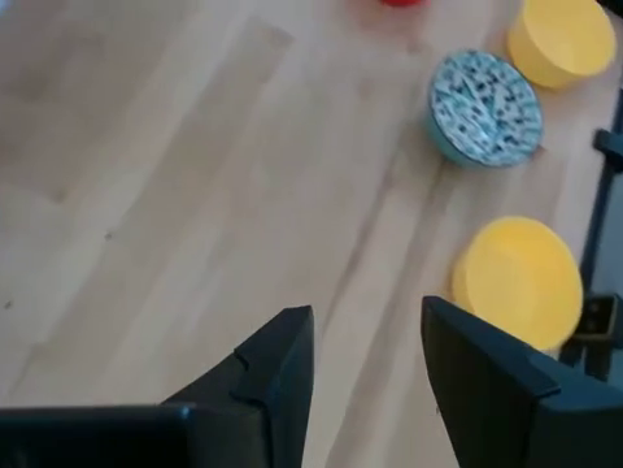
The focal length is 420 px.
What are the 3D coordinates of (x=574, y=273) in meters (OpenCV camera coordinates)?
(0.240, 0.036, 0.373)

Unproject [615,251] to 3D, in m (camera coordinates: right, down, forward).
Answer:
(0.341, 0.020, 0.455)

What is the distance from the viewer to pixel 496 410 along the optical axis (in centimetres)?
6.7

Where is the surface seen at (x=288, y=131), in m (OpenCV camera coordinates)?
(-0.021, -0.095, 0.393)

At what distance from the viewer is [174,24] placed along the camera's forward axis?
39.4cm

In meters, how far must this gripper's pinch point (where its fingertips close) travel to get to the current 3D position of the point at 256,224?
0.266

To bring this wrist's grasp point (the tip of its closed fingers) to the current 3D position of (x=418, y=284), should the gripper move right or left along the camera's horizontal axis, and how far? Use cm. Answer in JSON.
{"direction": "right", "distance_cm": 8.6}

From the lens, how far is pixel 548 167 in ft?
1.489

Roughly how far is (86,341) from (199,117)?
20.5cm

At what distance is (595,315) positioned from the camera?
38.2 cm

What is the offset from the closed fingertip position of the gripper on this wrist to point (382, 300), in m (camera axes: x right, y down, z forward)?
(0.050, 0.040, 0.266)

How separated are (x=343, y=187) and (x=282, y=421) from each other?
0.334m

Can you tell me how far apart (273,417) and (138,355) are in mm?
297

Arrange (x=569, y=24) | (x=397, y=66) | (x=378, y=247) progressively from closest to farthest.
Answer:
1. (x=378, y=247)
2. (x=397, y=66)
3. (x=569, y=24)

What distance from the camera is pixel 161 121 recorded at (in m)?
0.369

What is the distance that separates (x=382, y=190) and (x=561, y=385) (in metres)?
0.348

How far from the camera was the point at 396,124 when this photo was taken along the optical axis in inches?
16.62

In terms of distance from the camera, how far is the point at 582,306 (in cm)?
39.7

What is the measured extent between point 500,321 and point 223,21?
38.8cm

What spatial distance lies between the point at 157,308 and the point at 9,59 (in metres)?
0.241

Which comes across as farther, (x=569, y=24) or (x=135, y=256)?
(x=569, y=24)

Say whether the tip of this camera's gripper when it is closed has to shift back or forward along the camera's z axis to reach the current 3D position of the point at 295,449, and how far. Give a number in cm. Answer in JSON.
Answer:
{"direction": "back", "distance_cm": 2.9}

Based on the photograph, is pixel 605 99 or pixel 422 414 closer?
pixel 422 414

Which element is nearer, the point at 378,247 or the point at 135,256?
the point at 135,256

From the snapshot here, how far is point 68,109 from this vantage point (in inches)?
13.94

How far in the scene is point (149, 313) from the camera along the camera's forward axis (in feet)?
1.087

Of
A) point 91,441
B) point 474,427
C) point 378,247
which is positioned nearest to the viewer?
point 91,441
